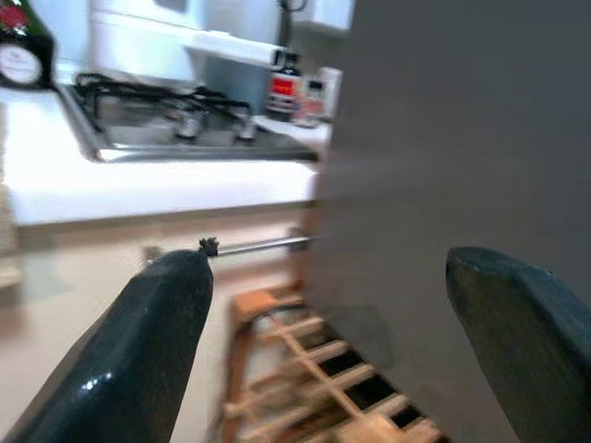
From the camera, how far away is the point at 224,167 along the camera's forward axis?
42.5cm

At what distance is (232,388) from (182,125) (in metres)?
0.356

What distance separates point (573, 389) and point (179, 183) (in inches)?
14.39

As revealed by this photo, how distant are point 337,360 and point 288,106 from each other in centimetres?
55.6

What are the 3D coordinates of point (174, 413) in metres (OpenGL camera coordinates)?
(-0.026, -0.039, -0.076)

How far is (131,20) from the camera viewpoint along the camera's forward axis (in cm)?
57.0

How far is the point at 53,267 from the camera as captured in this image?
348mm

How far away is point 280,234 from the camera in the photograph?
48.5 cm

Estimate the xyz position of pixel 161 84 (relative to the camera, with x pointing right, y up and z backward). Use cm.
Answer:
(-23.6, 23.5, -63.0)

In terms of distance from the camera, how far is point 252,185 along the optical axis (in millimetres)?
425

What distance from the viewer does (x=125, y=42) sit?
58.1 cm

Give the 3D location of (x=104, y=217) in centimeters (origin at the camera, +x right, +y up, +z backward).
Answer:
(-18.4, 0.6, -35.1)

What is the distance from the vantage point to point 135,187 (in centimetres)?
35.5

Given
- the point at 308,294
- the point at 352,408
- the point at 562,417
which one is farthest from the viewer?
the point at 308,294

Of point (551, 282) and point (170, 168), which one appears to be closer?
point (551, 282)

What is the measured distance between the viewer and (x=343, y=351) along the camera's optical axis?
1.420 ft

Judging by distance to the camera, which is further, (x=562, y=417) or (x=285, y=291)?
(x=285, y=291)

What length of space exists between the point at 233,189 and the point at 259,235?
0.263 ft

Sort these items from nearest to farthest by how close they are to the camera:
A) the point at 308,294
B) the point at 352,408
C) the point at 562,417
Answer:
the point at 562,417
the point at 352,408
the point at 308,294

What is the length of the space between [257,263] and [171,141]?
7.11 inches

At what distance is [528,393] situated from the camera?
2.76 inches

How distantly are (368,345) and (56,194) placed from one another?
1.089 ft

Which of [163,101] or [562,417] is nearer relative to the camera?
[562,417]
